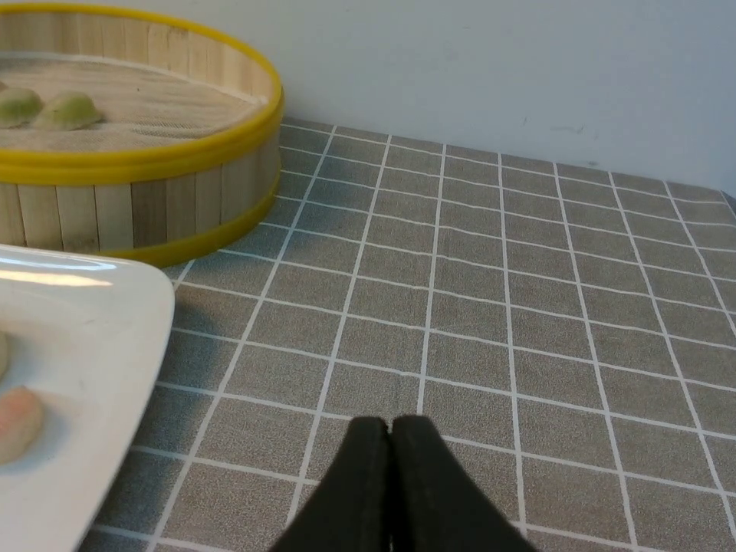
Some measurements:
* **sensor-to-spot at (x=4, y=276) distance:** 36 cm
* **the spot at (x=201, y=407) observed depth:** 31 cm
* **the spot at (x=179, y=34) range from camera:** 54 cm
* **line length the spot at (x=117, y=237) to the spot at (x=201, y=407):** 12 cm
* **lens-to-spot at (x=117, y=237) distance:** 38 cm
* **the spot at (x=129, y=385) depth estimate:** 31 cm
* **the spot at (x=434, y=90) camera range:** 57 cm
